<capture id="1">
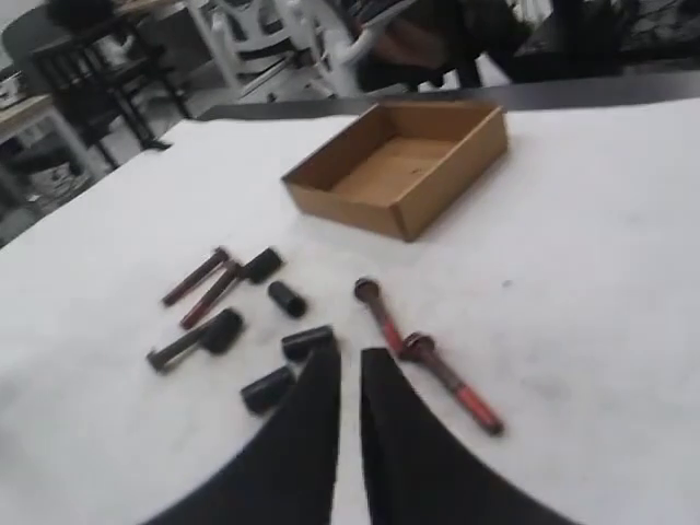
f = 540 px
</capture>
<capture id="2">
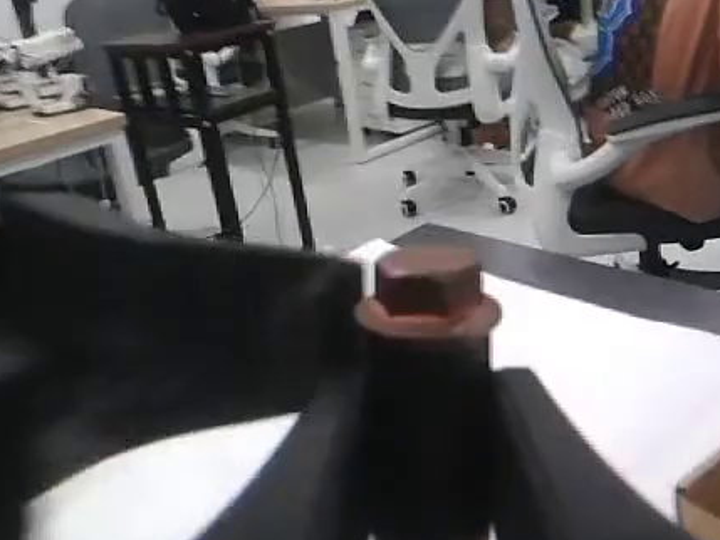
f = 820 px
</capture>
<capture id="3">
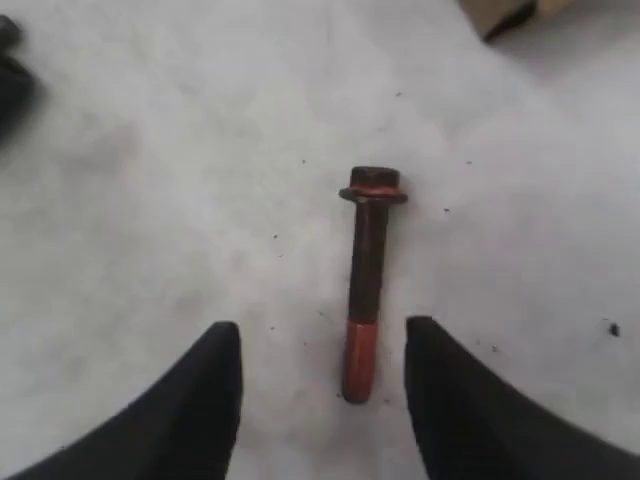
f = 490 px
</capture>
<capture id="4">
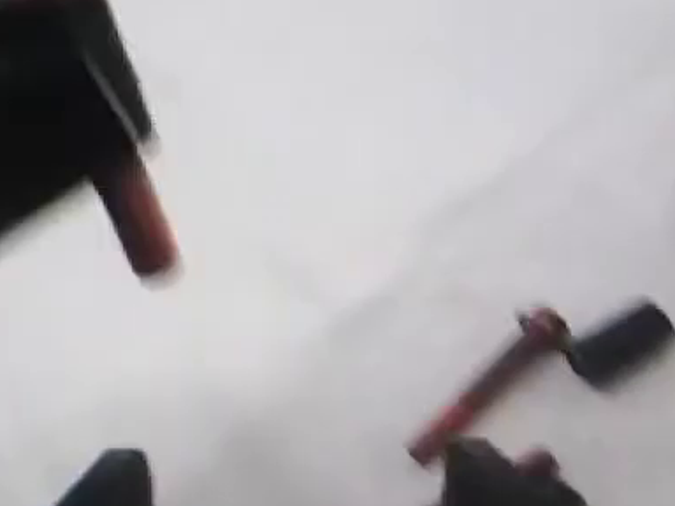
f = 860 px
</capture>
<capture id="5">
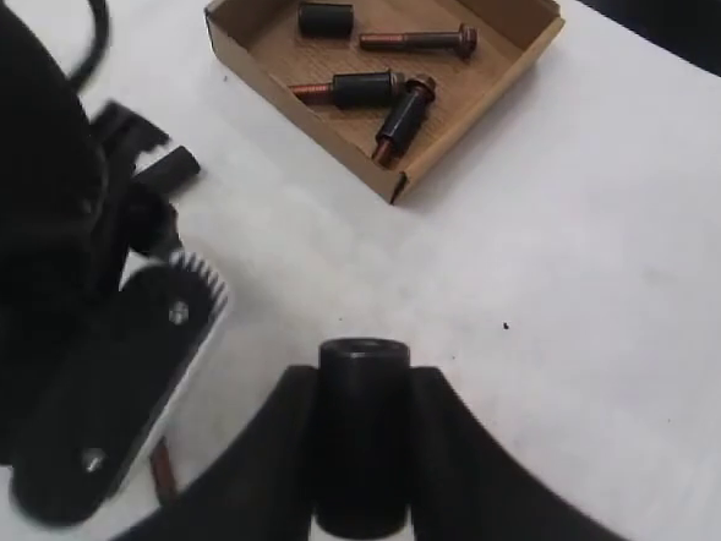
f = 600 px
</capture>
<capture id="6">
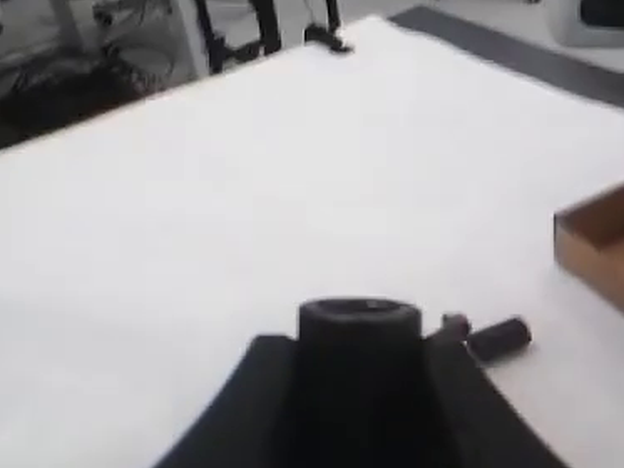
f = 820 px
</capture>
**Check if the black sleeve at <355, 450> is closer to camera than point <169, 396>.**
Yep.

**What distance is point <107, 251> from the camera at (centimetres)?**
62.7 centimeters.

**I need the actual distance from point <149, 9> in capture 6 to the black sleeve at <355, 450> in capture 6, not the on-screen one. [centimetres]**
311.0 centimeters.

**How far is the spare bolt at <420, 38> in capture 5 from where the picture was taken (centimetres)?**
37.7 centimeters.

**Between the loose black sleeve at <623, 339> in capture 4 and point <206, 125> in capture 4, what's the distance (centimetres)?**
24.5 centimeters.

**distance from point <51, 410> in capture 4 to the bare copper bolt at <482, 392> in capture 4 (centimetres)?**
18.4 centimeters.

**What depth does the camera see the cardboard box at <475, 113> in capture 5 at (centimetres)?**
32.8 centimeters.

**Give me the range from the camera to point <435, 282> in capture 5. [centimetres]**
34.0 centimeters.

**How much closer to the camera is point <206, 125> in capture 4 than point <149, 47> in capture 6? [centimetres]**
235.9 centimeters.

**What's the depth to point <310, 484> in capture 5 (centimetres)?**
10.0 centimeters.

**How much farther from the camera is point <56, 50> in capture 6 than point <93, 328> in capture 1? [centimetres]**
245.2 centimeters.

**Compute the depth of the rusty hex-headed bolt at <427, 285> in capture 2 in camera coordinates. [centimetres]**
10.9 centimeters.

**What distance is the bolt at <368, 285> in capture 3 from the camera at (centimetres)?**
15.3 centimeters.

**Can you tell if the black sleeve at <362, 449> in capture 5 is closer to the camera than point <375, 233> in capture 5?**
Yep.

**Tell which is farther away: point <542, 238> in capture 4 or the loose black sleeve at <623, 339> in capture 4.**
Point <542, 238> in capture 4.

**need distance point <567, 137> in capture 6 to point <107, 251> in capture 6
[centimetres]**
37.6 centimeters.

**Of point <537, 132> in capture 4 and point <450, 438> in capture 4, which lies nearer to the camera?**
Point <450, 438> in capture 4.

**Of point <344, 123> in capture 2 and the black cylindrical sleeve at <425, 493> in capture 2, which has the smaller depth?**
The black cylindrical sleeve at <425, 493> in capture 2.

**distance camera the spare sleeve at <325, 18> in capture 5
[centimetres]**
37.2 centimeters.

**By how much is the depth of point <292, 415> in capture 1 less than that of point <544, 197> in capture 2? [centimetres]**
154.5 centimeters.

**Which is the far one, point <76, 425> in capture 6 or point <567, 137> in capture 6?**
Point <567, 137> in capture 6.

